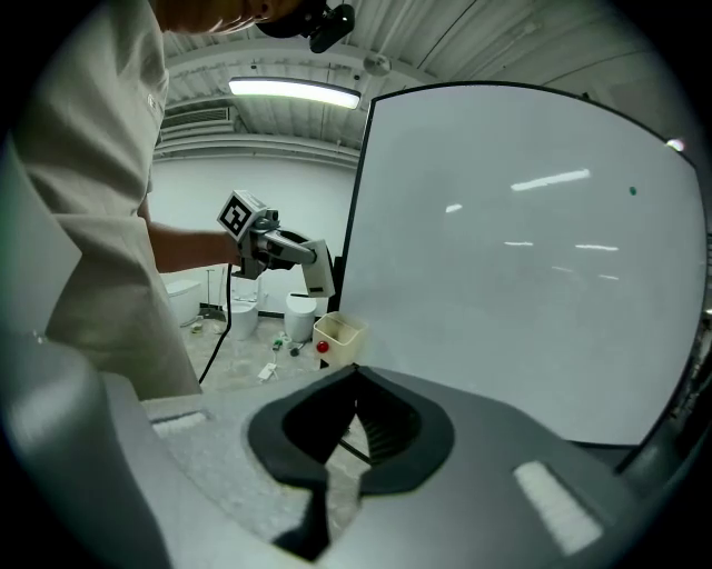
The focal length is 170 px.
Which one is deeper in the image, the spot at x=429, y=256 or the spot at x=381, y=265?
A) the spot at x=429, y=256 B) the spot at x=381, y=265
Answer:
B) the spot at x=381, y=265
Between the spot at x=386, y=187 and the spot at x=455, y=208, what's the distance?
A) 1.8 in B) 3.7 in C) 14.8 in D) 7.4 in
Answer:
D) 7.4 in
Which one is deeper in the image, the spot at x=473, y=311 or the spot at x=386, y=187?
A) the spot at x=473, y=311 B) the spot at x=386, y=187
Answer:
B) the spot at x=386, y=187
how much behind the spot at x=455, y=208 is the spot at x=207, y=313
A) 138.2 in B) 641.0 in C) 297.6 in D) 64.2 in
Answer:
D) 64.2 in
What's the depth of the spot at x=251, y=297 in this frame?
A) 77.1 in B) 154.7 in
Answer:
A) 77.1 in
